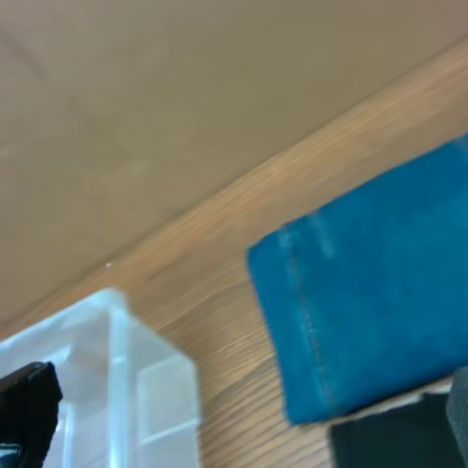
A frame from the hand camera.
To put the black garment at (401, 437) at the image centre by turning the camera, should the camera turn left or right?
right
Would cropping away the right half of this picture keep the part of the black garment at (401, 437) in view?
no
